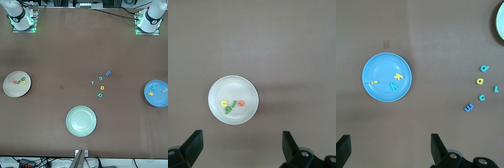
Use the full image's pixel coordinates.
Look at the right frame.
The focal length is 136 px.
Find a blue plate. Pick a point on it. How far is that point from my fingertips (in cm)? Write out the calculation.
Where the fingertips would meet: pixel (391, 136), depth ≈ 16.4 cm
Blue plate: pixel (378, 70), depth ≈ 55.4 cm
Ahead = object depth - fingertip depth = 55.4 - 16.4 = 39.0 cm
Right of the fingertips ≈ -7.8 cm
Down from the fingertips ≈ -12.5 cm
Straight-line distance = sqrt(ahead^2 + right^2 + down^2) = sqrt(39.0^2 + (-7.8)^2 + (-12.5)^2) = 41.7 cm
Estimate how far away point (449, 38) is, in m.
0.546
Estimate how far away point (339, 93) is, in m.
0.572
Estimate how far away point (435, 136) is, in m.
0.138
